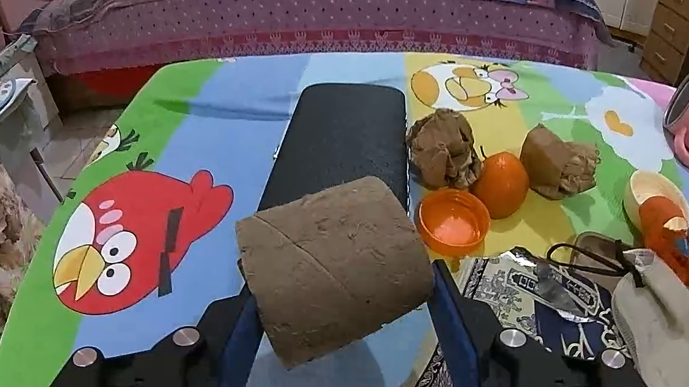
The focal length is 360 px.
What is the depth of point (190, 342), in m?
0.071
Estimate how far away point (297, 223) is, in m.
0.112
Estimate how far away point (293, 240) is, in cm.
10.7
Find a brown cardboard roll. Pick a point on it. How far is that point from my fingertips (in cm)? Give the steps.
Where the fingertips would meet: pixel (347, 274), depth ≈ 13.1 cm
Brown cardboard roll: pixel (336, 263), depth ≈ 10.2 cm
Forward = object depth - fingertip depth = 10.2 - 13.1 = -2.9 cm
Right of the fingertips ≈ -0.3 cm
Down from the fingertips ≈ -1.1 cm
Straight-line distance = √(forward² + right² + down²) = √((-2.9)² + (-0.3)² + (-1.1)²) = 3.1 cm
